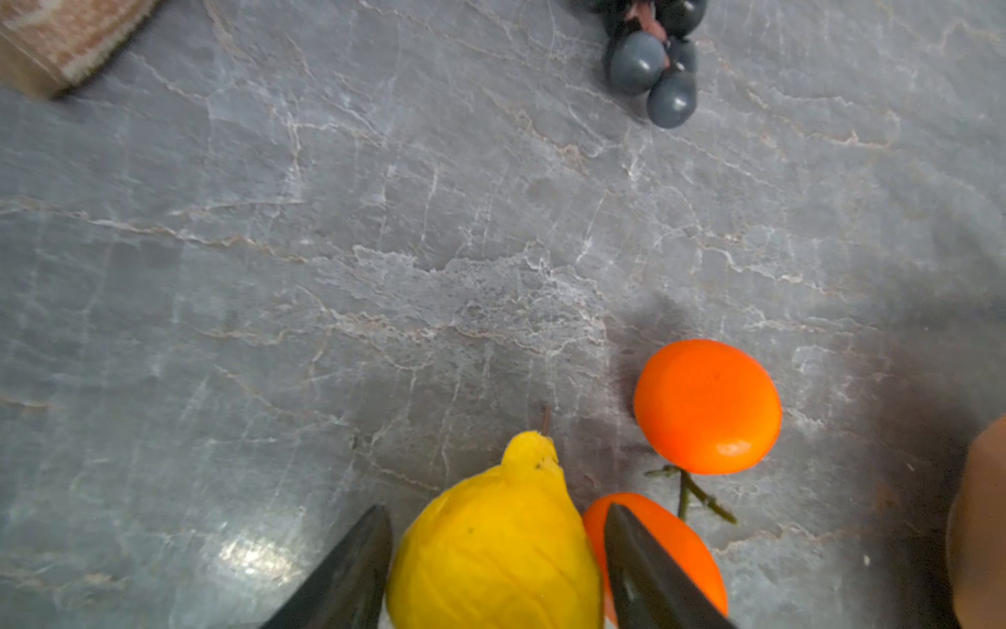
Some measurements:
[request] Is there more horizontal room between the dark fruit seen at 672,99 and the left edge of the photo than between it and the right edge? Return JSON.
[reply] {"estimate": "yes"}
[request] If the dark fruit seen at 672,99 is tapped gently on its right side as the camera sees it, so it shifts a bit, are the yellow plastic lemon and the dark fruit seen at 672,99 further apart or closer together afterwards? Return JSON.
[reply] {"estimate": "closer together"}
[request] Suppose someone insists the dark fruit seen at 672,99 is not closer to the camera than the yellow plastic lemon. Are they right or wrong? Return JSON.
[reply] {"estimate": "right"}
